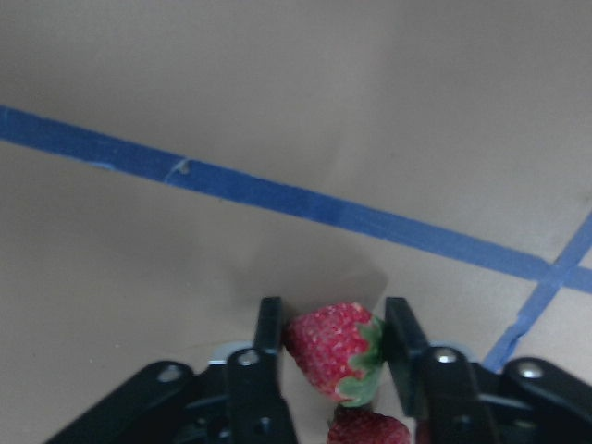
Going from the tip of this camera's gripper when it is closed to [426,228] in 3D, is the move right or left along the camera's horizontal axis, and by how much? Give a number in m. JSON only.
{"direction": "right", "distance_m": 0.030}

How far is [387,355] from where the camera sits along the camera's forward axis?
140mm

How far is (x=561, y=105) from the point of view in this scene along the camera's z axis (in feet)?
0.42

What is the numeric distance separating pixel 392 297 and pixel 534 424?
65mm

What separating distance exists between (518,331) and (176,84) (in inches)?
6.08

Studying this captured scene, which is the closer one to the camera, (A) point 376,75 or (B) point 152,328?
(A) point 376,75

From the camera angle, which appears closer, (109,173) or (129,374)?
(109,173)

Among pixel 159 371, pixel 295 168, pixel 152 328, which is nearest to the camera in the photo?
pixel 159 371

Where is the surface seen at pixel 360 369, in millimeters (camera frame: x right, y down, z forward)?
(18, 46, 133)

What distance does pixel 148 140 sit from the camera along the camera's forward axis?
121 mm

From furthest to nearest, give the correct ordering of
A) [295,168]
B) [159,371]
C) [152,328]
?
[152,328]
[295,168]
[159,371]

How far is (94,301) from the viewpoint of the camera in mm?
144

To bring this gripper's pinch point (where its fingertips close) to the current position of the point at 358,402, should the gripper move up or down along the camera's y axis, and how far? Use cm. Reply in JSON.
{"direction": "down", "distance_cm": 1.9}

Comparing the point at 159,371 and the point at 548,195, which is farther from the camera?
the point at 548,195

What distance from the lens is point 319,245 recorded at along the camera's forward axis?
143mm

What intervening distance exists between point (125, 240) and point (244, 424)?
0.252ft

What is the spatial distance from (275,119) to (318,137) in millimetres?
14

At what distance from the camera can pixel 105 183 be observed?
0.12 metres

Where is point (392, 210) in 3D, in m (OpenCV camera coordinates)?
(0.029, -0.003, 0.139)

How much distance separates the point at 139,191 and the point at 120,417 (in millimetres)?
63

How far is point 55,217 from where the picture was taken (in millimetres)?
129

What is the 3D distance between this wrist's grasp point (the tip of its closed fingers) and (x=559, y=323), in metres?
0.09

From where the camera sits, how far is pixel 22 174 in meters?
0.12

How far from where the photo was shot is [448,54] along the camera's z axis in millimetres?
118

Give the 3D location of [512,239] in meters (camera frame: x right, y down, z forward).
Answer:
(0.073, 0.006, 0.150)

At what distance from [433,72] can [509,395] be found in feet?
0.28

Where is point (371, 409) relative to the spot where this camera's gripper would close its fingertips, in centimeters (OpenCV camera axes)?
(1.7, 4.0, 2.1)
